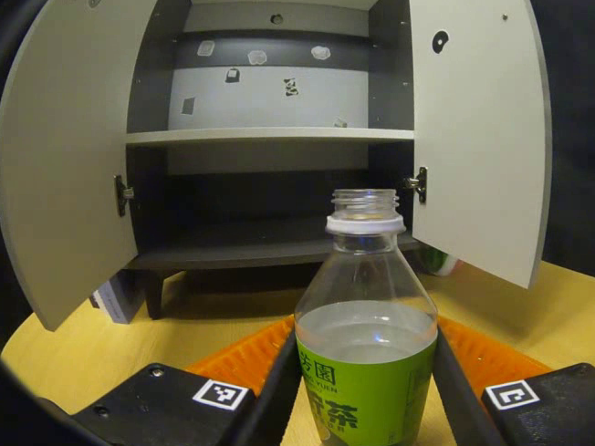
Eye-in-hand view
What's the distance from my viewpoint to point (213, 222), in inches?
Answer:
25.8 inches
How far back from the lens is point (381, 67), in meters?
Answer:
0.544 meters
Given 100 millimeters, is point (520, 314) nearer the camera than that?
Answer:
nope
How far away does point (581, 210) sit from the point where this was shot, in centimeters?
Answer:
60.5 centimeters
